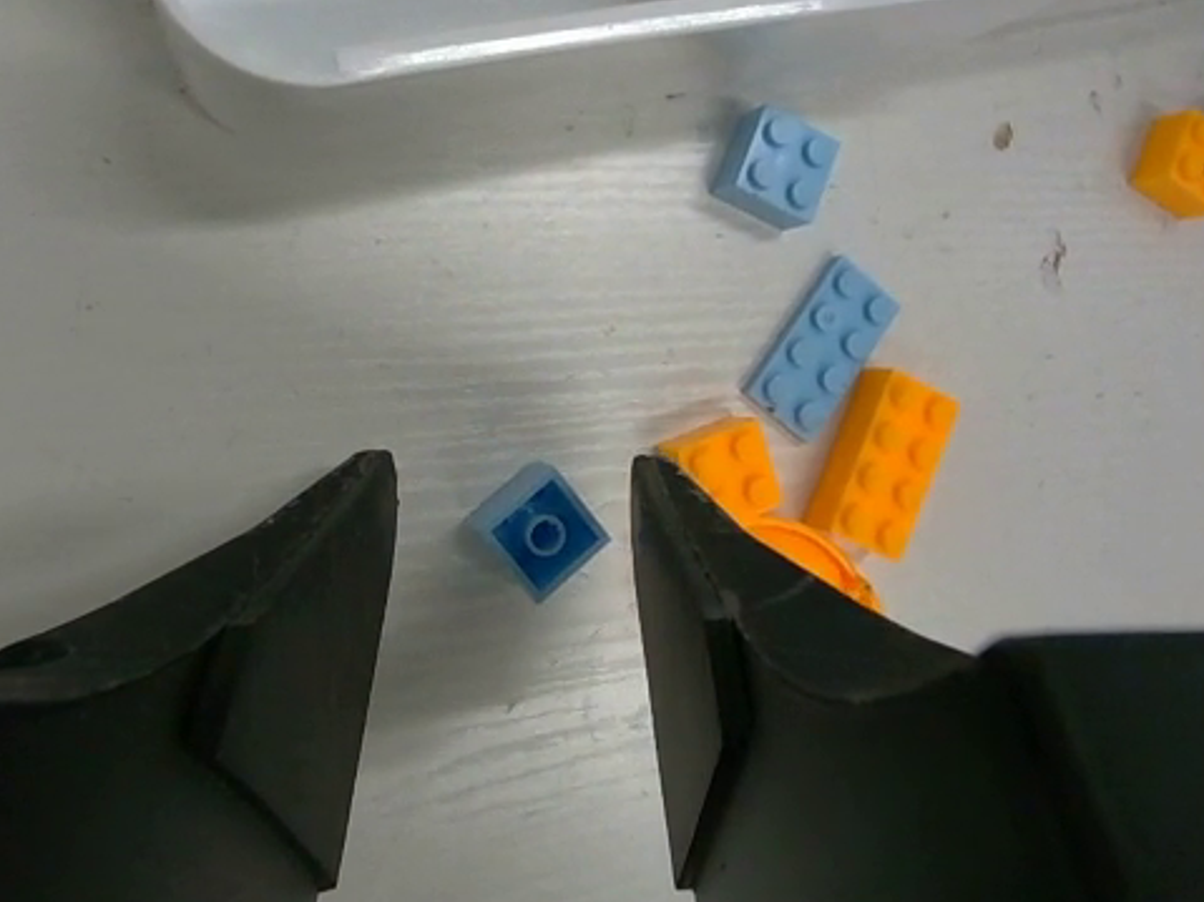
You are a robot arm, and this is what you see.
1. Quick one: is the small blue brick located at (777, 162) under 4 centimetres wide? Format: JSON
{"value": true}
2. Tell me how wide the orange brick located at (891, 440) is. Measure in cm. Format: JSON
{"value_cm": 1.9}
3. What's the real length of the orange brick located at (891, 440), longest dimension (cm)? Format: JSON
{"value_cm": 3.1}
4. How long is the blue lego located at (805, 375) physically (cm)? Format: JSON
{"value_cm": 3.2}
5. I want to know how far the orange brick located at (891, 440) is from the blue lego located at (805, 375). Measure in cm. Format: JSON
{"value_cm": 1.9}
